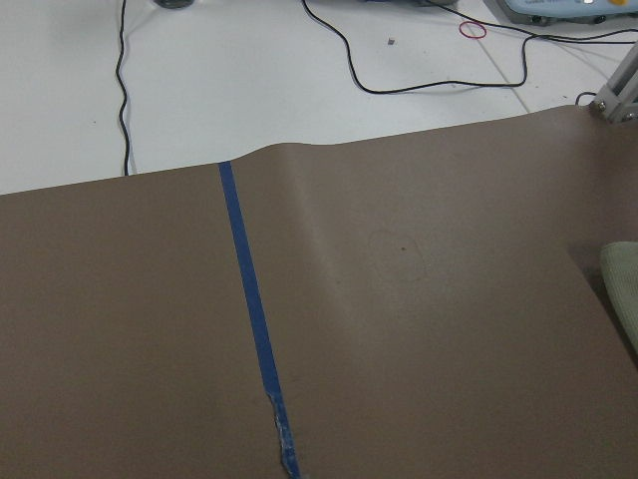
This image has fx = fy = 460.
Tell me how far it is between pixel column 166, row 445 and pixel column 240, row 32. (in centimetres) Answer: 56.7 centimetres.
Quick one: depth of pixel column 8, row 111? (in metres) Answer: 0.548 metres.
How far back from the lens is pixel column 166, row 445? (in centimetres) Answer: 27.6 centimetres.
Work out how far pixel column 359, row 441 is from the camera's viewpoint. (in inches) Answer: 11.2 inches.
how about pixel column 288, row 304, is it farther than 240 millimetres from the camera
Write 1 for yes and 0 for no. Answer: 1
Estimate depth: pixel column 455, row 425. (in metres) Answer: 0.293 metres.
